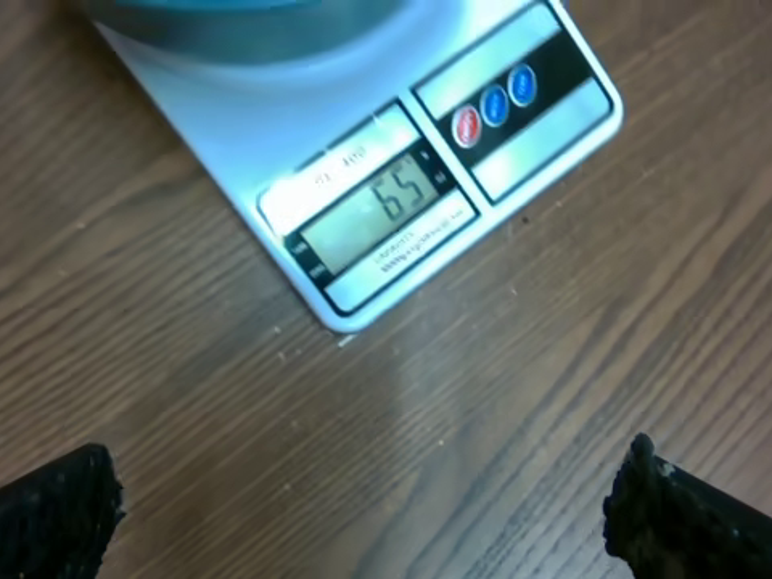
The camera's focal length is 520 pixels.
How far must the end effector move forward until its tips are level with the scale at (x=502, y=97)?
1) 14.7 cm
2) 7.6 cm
1) 14.7 cm
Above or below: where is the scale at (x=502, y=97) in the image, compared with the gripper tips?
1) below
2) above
2) above
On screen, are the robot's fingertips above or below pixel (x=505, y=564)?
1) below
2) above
2) above
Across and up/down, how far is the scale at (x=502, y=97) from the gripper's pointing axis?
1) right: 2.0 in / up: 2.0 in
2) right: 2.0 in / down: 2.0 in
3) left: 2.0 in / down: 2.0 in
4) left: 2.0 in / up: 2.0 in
1) right: 2.0 in / up: 2.0 in
